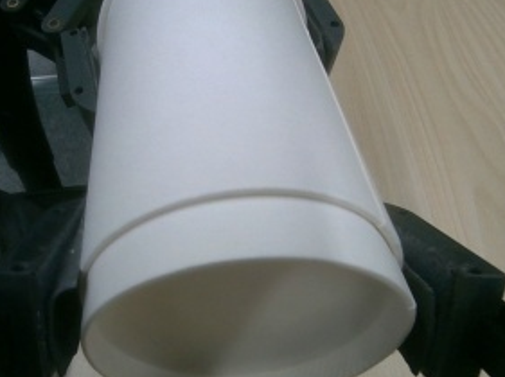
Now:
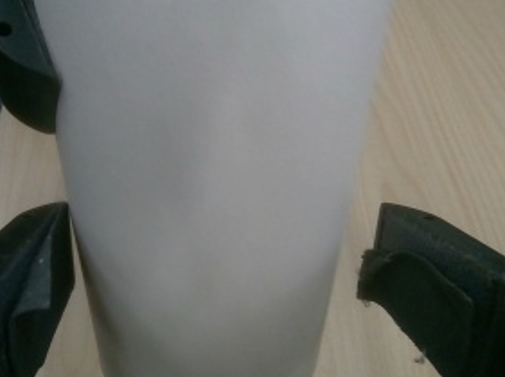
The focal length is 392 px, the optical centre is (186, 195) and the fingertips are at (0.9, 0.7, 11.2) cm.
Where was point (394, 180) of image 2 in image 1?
[489, 183]
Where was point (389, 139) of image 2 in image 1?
[480, 143]
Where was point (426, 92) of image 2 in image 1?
out of view
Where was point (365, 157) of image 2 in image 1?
[454, 163]
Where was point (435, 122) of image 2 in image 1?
out of view
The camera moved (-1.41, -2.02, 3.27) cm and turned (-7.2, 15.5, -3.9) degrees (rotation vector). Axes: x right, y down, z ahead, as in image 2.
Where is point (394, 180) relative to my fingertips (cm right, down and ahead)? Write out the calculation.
Same point in image 1: (489, 183)
Lens distortion: small
Without the rotation = (489, 183) rotated by (7.2, -15.5, 3.9) degrees = (349, 153)
Parallax in x = 349 - 394 = -45 px
Pixels from centre = 349 - 186 = 163 px
Depth = (focal length * move right - pixels from centre * move ahead) / parallax = (392 * (-1.41) - 163 * 3.27) / (-45) = (-552.72 - 533.01) / (-45) = -1085.73 / (-45) = 24.1 cm
Right of the camera = (x - centre x) * depth / focal length = (394 - 186) * 24.1 / 392 = 12.8 cm
Down from the camera = (y - centre y) * depth / focal length = (180 - 195) * 24.1 / 392 = -0.9 cm
From the fingertips = (right, down, depth) - fingertips = (12.8, -0.9, 24.1) - (0.9, 0.7, 11.2) = (11.9, -1.6, 12.9) cm
If I closed now, would that point be between the fingertips? no
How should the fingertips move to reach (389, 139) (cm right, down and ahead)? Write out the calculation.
Same point in image 1: (480, 143)
Lens distortion: small
Without the rotation = (480, 143) rotated by (7.2, -15.5, 3.9) degrees = (347, 117)
Parallax in x = 347 - 389 = -42 px
Pixels from centre = 347 - 186 = 161 px
Depth = (focal length * move right - pixels from centre * move ahead) / parallax = (392 * (-1.41) - 161 * 3.27) / (-42) = (-552.72 - 526.47) / (-42) = -1079.19 / (-42) = 25.7 cm
Right of the camera = (x - centre x) * depth / focal length = (389 - 186) * 25.7 / 392 = 13.3 cm
Down from the camera = (y - centre y) * depth / focal length = (139 - 195) * 25.7 / 392 = -3.7 cm
From the fingertips = (right, down, depth) - fingertips = (13.3, -3.7, 25.7) - (0.9, 0.7, 11.2) = (12.4, -4.4, 14.5) cm
If I closed now, would that point be between the fingertips? no
